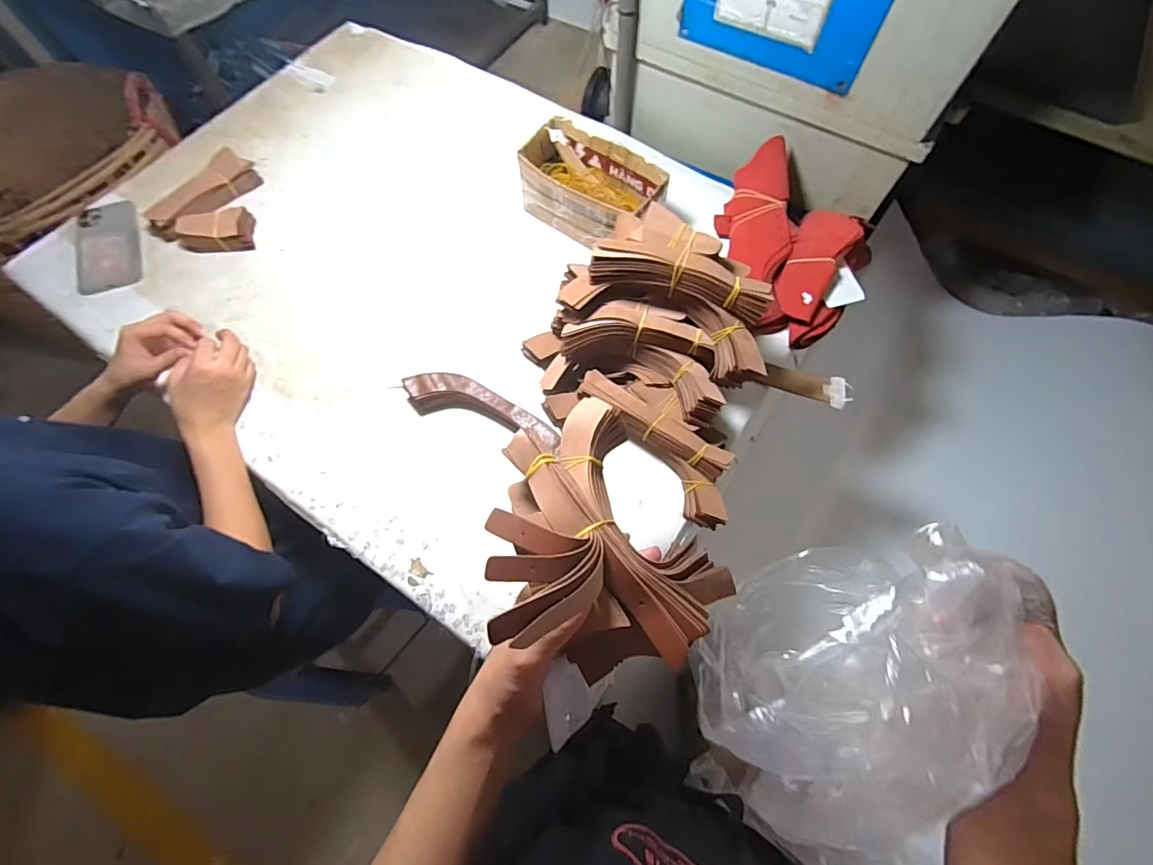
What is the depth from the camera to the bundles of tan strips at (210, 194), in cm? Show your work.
Opposite edges: (144, 217), (254, 217)
True size parallel to the image plane ≈ 16.7 cm
Size in the image = 254 − 144 = 110 px
Focal length ≈ 500 px
Depth = focal length × true size ÷ size in the image = 500 × 16.7 ÷ 110 = 75.9 cm
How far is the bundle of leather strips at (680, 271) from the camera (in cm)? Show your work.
Opposite edges: (595, 245), (772, 295)
True size parallel to the image plane ≈ 19.5 cm
Size in the image = √((772 − 595)² + (295 − 245)²) = 184 px
Depth = focal length × true size ÷ size in the image = 500 × 19.5 ÷ 184 = 53.0 cm
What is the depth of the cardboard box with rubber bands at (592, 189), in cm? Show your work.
Opposite edges: (522, 146), (641, 213)
True size parallel to the image plane ≈ 19.5 cm
Size in the image = √((641 − 522)² + (213 − 146)²) = 137 px
Depth = focal length × true size ÷ size in the image = 500 × 19.5 ÷ 137 = 71.2 cm
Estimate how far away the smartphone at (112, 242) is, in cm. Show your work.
Opposite edges: (108, 202), (108, 291)
True size parallel to the image plane ≈ 13.2 cm
Size in the image = 291 − 202 = 89 px
Depth = focal length × true size ÷ size in the image = 500 × 13.2 ÷ 89 = 74.2 cm
